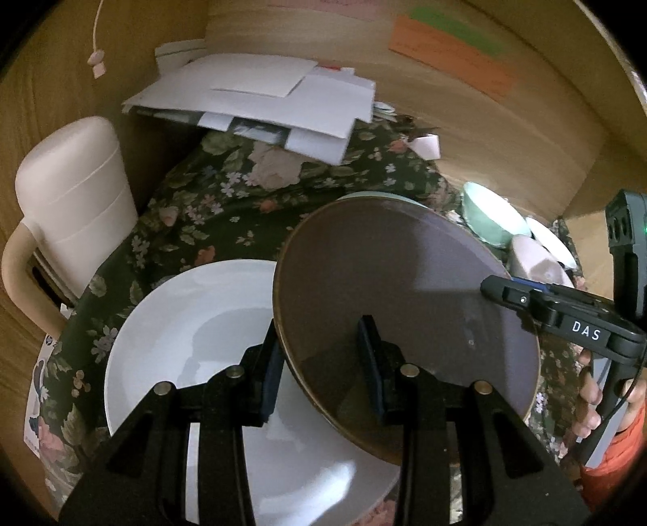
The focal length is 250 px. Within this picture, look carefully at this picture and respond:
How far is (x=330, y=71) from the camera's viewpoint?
0.647ft

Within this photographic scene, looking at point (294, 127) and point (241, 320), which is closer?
point (294, 127)

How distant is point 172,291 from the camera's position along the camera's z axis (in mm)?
150

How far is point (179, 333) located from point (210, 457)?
0.401 ft

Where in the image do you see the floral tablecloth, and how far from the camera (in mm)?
[226, 210], 241 mm

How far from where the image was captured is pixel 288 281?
12.4cm

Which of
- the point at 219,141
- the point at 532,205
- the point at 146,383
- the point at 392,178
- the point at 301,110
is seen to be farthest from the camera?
the point at 532,205

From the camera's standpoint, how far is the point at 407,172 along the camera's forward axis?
0.263m

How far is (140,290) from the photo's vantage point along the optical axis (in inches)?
5.46

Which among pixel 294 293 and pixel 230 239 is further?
pixel 230 239

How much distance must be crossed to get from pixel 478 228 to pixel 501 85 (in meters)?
0.243

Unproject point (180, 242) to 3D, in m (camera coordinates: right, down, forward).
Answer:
(-0.131, -0.016, 0.200)

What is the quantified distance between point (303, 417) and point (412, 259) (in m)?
0.135

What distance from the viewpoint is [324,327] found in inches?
4.75

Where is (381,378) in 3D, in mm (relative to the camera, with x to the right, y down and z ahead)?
(20, 41, 77)

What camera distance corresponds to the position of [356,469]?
11.4 cm

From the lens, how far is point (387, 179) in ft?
0.858

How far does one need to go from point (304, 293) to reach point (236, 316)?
6.9 cm
